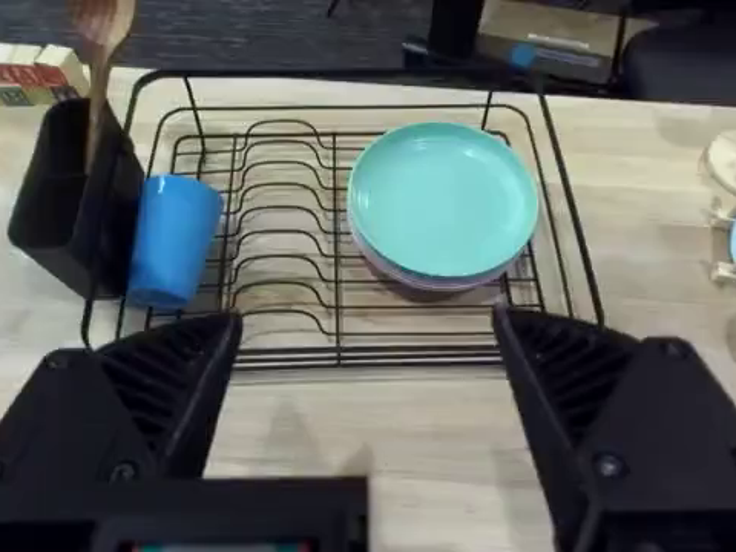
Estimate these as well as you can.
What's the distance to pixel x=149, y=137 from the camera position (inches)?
24.8 in
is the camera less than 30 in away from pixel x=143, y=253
Yes
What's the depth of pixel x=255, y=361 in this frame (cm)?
50.6 cm
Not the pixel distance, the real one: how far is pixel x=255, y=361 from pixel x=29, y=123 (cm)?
40.4 cm
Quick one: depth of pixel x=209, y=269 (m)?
0.549 m
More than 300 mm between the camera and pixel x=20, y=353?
Yes
